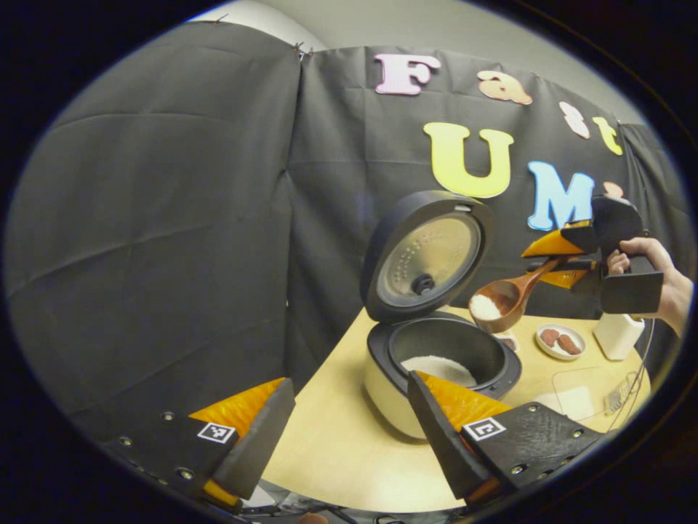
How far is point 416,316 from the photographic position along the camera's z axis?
1.494ft

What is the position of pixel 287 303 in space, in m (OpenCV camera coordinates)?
(-0.273, 0.210, 0.990)

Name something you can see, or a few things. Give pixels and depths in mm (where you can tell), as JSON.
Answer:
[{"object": "wooden spoon", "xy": [502, 302]}, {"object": "white chopstick holder", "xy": [616, 336]}, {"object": "rice cooker", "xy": [435, 357], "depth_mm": 465}]

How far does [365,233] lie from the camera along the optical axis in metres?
0.906

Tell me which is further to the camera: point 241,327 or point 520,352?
point 241,327

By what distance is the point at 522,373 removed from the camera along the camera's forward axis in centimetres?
42.5

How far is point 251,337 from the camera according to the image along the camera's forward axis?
758 mm

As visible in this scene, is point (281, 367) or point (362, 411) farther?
point (281, 367)

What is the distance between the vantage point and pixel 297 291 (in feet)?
3.278

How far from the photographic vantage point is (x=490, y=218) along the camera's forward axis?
1.126 feet

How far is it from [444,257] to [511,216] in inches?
22.99

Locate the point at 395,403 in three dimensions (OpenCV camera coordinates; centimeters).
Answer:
(7.2, 25.0, 29.4)

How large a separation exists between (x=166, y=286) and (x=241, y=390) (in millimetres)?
535

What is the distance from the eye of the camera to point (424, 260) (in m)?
0.396

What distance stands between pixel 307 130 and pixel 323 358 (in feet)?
4.004

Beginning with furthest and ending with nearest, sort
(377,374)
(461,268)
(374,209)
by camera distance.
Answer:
(374,209) → (461,268) → (377,374)

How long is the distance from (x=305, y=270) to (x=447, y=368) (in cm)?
70.6

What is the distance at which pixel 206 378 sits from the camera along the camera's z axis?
0.579 m
